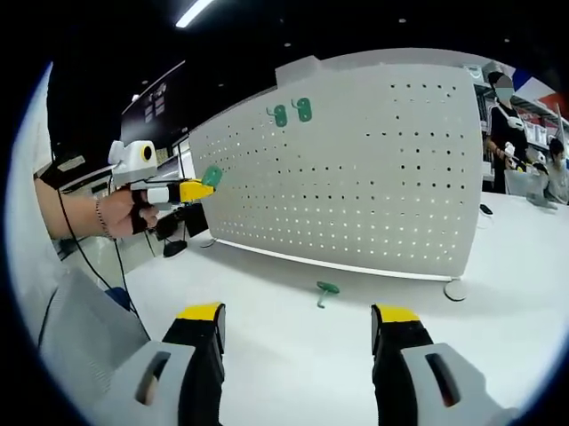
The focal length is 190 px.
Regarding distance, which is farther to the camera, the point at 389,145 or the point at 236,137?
the point at 236,137

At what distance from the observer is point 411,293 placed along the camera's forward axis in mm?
264

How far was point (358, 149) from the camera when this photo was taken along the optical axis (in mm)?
274

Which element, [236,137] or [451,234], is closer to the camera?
[451,234]

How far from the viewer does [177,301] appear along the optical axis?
321 mm

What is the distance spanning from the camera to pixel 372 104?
23.3 centimetres

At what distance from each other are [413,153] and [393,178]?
5.3 cm

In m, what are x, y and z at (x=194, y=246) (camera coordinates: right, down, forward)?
(-0.356, 0.099, 0.593)

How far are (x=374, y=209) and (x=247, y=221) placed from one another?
315 millimetres

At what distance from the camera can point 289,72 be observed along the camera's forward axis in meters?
2.347

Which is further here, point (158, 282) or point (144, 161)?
point (158, 282)

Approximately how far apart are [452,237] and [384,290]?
0.153 m

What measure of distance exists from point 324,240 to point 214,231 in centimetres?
39.5

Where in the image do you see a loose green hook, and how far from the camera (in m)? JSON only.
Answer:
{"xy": [326, 290], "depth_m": 0.317}

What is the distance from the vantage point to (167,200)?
214 millimetres

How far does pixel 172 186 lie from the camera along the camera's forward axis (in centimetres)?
21.4

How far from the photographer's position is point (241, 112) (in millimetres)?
362

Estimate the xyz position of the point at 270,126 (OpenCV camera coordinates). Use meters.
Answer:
(-0.048, -0.182, 0.339)
